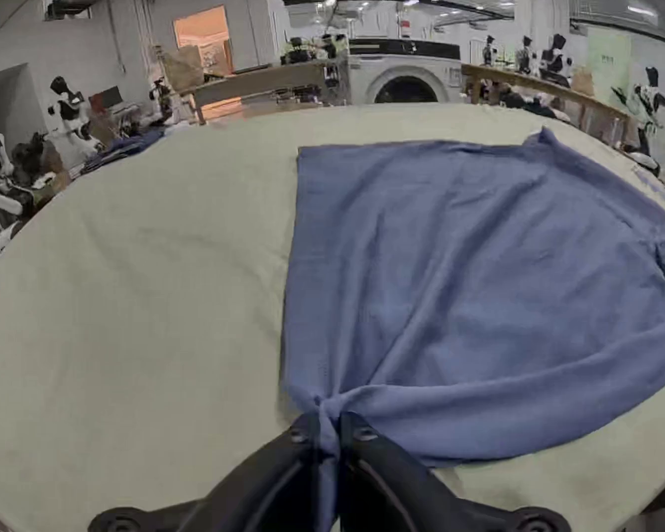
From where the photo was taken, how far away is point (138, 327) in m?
0.191

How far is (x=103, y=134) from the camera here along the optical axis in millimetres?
2982

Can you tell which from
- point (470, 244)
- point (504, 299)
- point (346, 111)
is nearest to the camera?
point (504, 299)

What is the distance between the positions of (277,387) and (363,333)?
0.222ft

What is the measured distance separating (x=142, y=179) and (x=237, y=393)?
1.710 feet

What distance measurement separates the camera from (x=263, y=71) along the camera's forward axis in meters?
1.184

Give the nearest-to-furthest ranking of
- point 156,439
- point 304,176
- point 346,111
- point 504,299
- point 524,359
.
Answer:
point 156,439 < point 524,359 < point 504,299 < point 304,176 < point 346,111

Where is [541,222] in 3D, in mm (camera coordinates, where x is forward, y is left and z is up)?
(274, -244, 56)

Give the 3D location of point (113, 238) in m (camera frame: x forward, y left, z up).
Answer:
(0.303, 0.290, 0.043)

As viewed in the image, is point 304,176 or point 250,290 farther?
point 304,176

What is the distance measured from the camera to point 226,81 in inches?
46.56

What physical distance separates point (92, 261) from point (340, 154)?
365 millimetres

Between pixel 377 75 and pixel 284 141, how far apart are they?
0.995 meters

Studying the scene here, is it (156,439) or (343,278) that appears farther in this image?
(343,278)

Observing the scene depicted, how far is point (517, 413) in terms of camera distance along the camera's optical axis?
5.26 inches

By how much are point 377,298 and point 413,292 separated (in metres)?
0.029

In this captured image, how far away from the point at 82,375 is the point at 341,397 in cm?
20.5

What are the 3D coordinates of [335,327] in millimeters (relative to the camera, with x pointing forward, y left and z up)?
(182, -2, -40)

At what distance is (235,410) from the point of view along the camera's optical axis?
0.468 ft

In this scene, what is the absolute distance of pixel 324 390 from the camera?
15.6cm

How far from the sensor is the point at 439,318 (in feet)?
0.625

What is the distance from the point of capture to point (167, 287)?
0.224m

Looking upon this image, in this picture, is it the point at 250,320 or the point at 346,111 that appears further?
the point at 346,111
